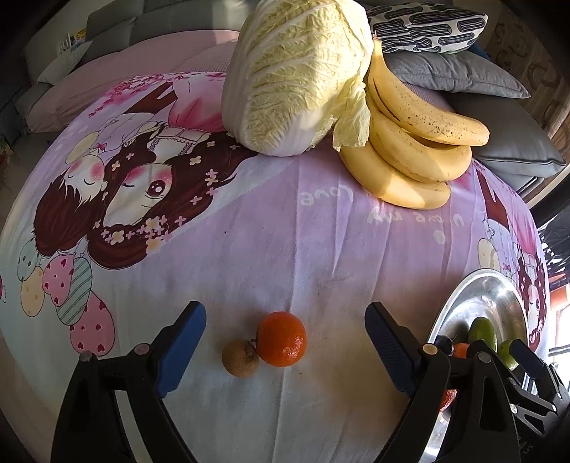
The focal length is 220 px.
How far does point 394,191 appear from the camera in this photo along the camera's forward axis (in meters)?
0.192

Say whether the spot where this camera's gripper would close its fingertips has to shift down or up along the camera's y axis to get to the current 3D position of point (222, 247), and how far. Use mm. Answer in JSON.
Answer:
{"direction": "up", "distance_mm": 33}

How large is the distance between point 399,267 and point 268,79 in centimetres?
18.4

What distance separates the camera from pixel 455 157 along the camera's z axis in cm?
16.8

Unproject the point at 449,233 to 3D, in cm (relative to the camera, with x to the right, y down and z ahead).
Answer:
(18.8, -1.3, 19.6)

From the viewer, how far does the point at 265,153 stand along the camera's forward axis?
20.5 cm

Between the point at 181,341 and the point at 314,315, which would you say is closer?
the point at 181,341

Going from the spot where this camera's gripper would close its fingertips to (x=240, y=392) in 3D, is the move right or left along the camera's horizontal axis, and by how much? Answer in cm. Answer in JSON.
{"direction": "left", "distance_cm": 3.1}

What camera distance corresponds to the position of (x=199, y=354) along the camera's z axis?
137mm

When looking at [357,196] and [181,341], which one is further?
[357,196]

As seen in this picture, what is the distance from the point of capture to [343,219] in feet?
0.618

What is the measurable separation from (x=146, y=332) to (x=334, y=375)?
149mm

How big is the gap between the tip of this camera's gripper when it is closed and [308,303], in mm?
36

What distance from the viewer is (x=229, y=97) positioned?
5.77 inches

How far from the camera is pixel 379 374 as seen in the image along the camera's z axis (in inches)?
5.51

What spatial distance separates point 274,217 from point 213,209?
54mm

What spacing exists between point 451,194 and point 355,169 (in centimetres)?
16.2

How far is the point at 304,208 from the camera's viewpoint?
187 millimetres

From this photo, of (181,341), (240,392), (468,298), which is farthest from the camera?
(468,298)

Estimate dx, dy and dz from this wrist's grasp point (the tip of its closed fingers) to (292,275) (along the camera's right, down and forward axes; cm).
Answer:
(0.7, -1.2, 3.5)

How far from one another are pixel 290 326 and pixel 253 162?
0.525 ft

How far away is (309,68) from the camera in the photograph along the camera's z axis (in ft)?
0.336

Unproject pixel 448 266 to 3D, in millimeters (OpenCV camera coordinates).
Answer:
(169, 22, 178)

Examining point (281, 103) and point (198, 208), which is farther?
point (198, 208)

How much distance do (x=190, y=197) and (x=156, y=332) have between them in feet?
0.401

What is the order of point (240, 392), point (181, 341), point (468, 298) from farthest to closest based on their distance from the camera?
1. point (468, 298)
2. point (240, 392)
3. point (181, 341)

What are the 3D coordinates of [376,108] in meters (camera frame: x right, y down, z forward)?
(0.085, -0.126, 0.160)
